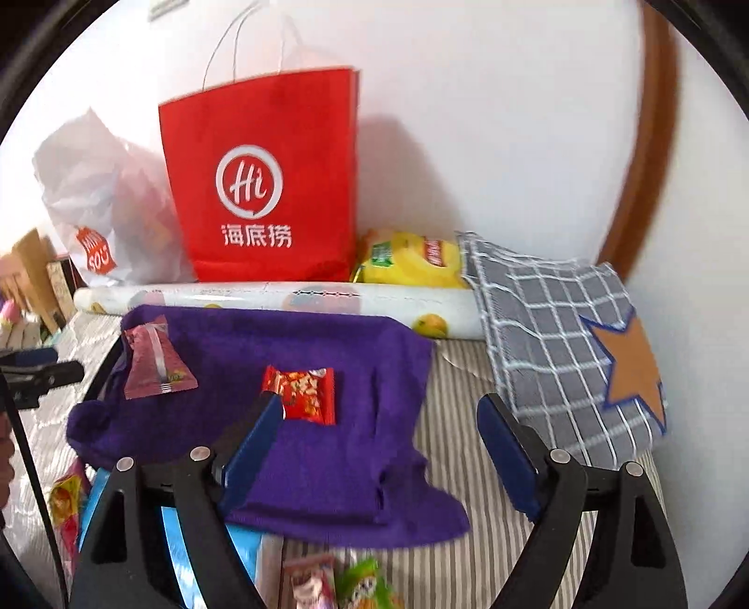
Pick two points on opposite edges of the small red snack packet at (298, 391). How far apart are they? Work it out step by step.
Physical size ≈ 4.2 cm
Edges: (298, 420), (299, 371)
Size in pixels = √((299 - 298)² + (420 - 371)²) = 49 px
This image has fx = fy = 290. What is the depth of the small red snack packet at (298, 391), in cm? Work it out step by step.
Distance from the camera = focal length × physical size / size in pixels = 290 × 4.2 / 49 = 24.9 cm
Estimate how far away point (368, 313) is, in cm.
29.6
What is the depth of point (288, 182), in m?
0.258
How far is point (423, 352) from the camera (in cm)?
28.2
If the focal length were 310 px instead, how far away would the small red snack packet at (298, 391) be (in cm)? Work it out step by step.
Distance from the camera = focal length × physical size / size in pixels = 310 × 4.2 / 49 = 26.6 cm
